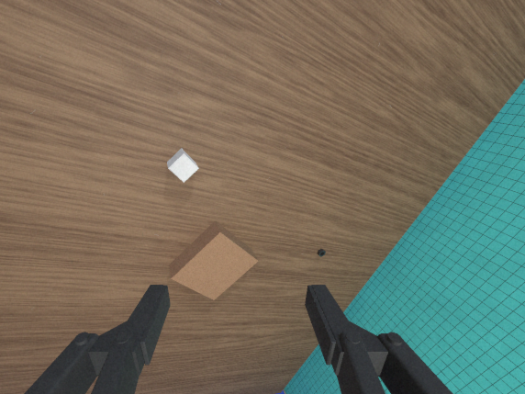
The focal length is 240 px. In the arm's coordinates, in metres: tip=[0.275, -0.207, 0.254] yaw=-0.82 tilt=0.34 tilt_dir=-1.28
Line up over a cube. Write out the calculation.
Cube: at (182, 165)
Going straight down, the gripper lands at: (188, 171)
Gap right in the picture ~ -0.006 m
Gap up in the picture ~ 0.007 m
Picture right, in the arm's axes = (cos(yaw), sin(yaw)) = (cos(-0.82), sin(-0.82)) = (0.682, -0.731)
Picture up, in the arm's axes = (-sin(yaw), cos(yaw)) = (0.731, 0.682)
Move = gap right * picture right + gap up * picture up = -0.006 * (0.682, -0.731) + 0.007 * (0.731, 0.682) = (0.001, 0.009) m
Target = tip + move = (0.275, -0.207) + (0.001, 0.009) = (0.276, -0.198) m
Distance to move = sqrt(0.001**2 + 0.009**2) = 0.009 m
Already lined up (within 0.02 m)? 0.009 < 0.02, so yes
